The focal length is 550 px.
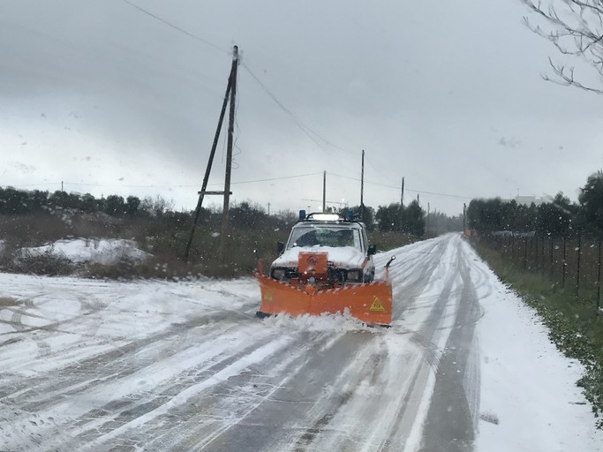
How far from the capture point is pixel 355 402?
5.69m

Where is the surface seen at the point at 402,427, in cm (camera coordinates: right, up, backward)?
(91, -183, -498)

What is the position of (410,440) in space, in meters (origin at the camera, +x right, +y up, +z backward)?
(0.93, -1.83, -4.68)

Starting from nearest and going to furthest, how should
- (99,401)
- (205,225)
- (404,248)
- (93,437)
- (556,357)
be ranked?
(93,437) < (99,401) < (556,357) < (205,225) < (404,248)

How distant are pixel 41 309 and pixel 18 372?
14.9ft

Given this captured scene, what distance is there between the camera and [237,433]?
4729 mm

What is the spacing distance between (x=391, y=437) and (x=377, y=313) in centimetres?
508

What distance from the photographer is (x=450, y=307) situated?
13.3 meters

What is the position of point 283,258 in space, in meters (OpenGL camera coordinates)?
(-0.36, -0.65, -11.11)

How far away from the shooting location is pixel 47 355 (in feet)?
23.4

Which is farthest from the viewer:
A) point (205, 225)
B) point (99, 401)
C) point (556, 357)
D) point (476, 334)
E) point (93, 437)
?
point (205, 225)

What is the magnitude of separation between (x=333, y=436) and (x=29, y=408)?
9.38 feet

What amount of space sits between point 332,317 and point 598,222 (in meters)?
22.0

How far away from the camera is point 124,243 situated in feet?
66.1

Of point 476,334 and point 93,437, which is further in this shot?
point 476,334

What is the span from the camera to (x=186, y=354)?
24.6ft

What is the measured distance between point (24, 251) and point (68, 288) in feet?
16.4

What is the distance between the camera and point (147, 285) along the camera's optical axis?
1498cm

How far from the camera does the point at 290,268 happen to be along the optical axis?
422 inches

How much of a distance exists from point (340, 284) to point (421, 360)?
3080 mm

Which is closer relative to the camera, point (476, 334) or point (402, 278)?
point (476, 334)

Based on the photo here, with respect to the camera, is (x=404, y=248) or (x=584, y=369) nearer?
(x=584, y=369)

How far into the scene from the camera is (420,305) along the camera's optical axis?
13566 millimetres
